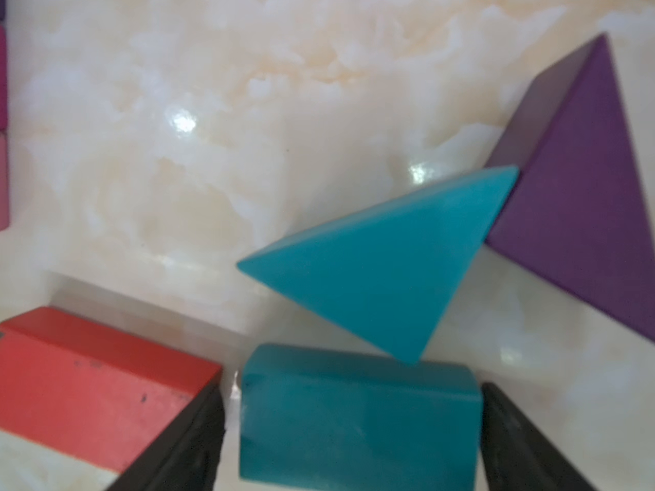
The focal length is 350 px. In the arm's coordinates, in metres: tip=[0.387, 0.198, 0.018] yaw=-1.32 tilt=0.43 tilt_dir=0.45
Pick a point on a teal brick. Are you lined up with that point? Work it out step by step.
Teal brick: at (359, 429)
Where the gripper would land: (351, 408)
Gap right in the image ≈ 0.002 m
Gap up in the image ≈ 0.000 m
Image right, in the arm's axes = (cos(yaw), sin(yaw)) = (cos(-1.32), sin(-1.32)) = (0.248, -0.969)
Image up, in the arm's axes = (-sin(yaw), cos(yaw)) = (0.969, 0.248)
Move = gap right × image right + gap up × image up = 0.002 × (0.248, -0.969) + 0.000 × (0.969, 0.248) = (0.000, -0.002) m
Goal = tip + move = (0.387, 0.198) + (0.000, -0.002) = (0.387, 0.196) m
Distance to move = √(0.000² + (-0.002)²) = 0.002 m
Lined up (within 0.02 m)? 0.002 < 0.02, so yes
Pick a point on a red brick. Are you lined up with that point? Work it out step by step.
Red brick: at (92, 384)
Where the gripper would land: (351, 408)
Gap right in the image ≈ -0.071 m
Gap up in the image ≈ 0.007 m
Image right, in the arm's axes = (cos(yaw), sin(yaw)) = (cos(-1.32), sin(-1.32)) = (0.248, -0.969)
Image up, in the arm's axes = (-sin(yaw), cos(yaw)) = (0.969, 0.248)
Move = gap right × image right + gap up × image up = -0.071 × (0.248, -0.969) + 0.007 × (0.969, 0.248) = (-0.011, 0.071) m
Goal = tip + move = (0.387, 0.198) + (-0.011, 0.071) = (0.376, 0.269) m
Distance to move = √((-0.011)² + 0.071²) = 0.072 m
Lined up (within 0.02 m)? 0.072 ≥ 0.02, so no
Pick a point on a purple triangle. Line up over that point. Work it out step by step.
Purple triangle: at (583, 198)
Where the gripper would land: (351, 408)
Gap right in the image ≈ 0.045 m
Gap up in the image ≈ 0.055 m
Image right, in the arm's axes = (cos(yaw), sin(yaw)) = (cos(-1.32), sin(-1.32)) = (0.248, -0.969)
Image up, in the arm's axes = (-sin(yaw), cos(yaw)) = (0.969, 0.248)
Move = gap right × image right + gap up × image up = 0.045 × (0.248, -0.969) + 0.055 × (0.969, 0.248) = (0.064, -0.030) m
Goal = tip + move = (0.387, 0.198) + (0.064, -0.030) = (0.451, 0.168) m
Distance to move = √(0.064² + (-0.030)²) = 0.071 m
Lined up already (within 0.02 m)? 0.071 ≥ 0.02, so no
